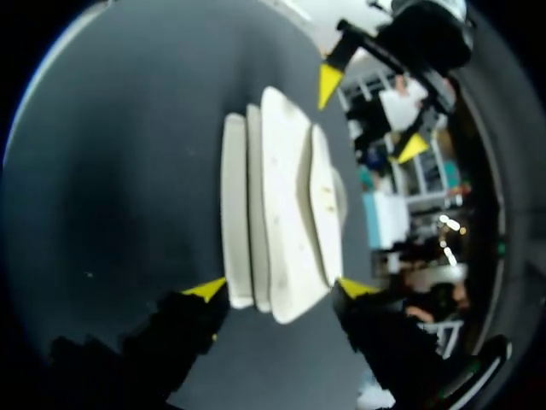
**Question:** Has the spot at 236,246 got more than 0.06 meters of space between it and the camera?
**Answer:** yes

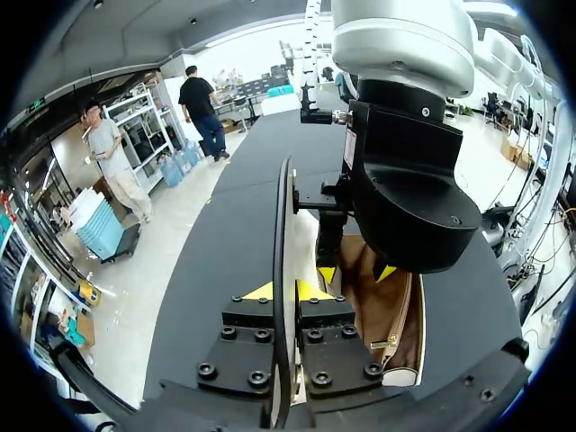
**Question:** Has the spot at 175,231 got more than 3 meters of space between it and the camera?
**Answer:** no

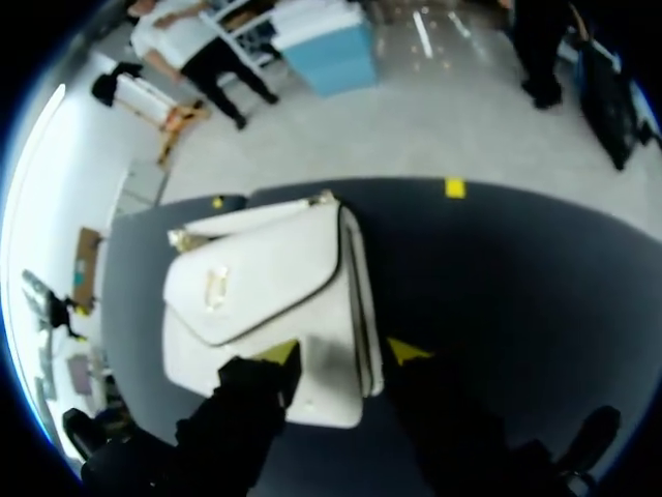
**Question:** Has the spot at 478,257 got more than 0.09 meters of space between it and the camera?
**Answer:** yes

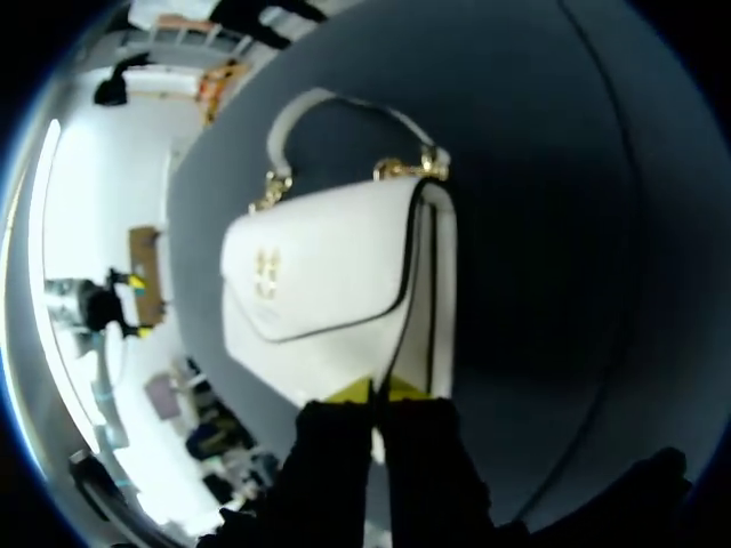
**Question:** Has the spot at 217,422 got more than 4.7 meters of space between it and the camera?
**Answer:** no

